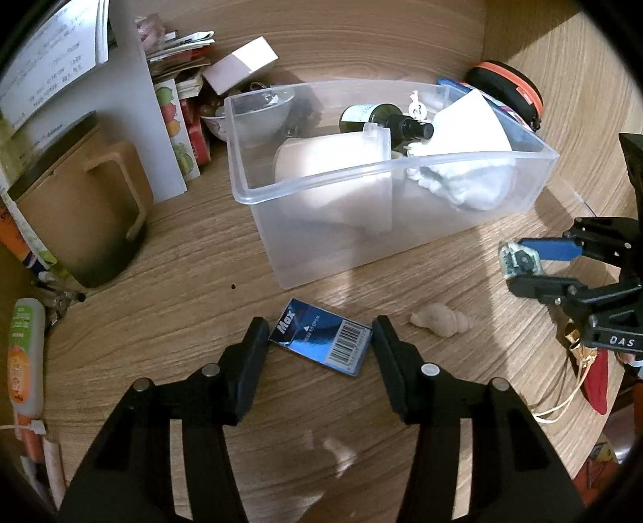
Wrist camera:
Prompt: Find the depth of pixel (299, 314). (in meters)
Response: 0.125 meters

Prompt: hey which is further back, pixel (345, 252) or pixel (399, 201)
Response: pixel (345, 252)

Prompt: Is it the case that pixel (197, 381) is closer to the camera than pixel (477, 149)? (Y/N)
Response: Y

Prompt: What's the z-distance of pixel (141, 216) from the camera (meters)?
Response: 0.128 meters

